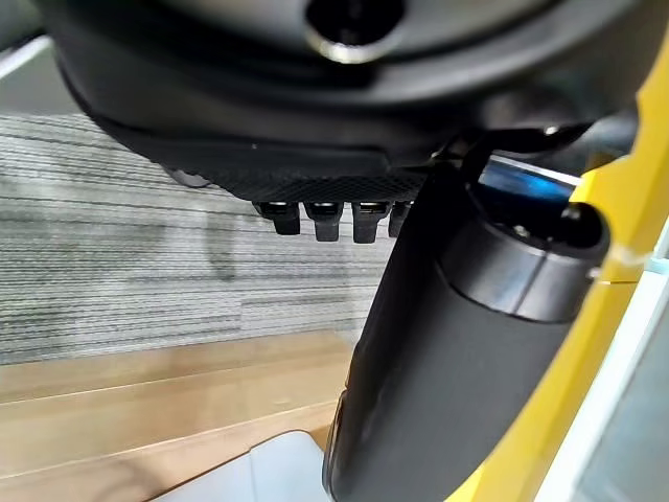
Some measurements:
distance camera the surface at (x=444, y=161)
In cm, please.
~6.1 centimetres.
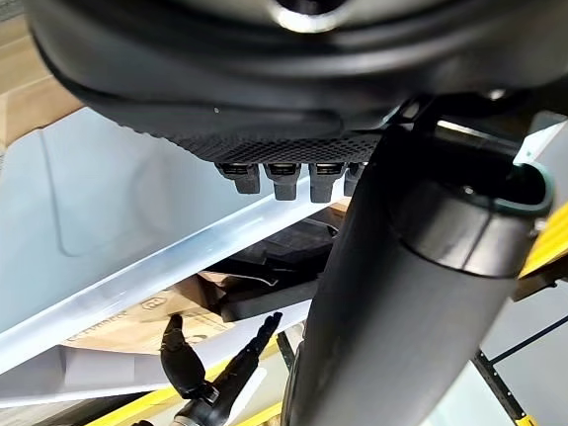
distance camera the surface at (x=365, y=334)
In cm, please.
~6.2 centimetres.
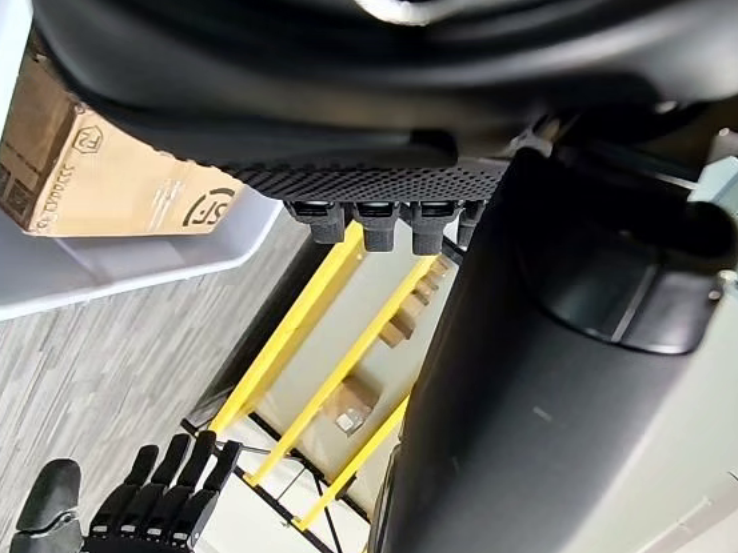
distance camera the surface at (x=522, y=487)
In cm, please.
~6.2 centimetres.
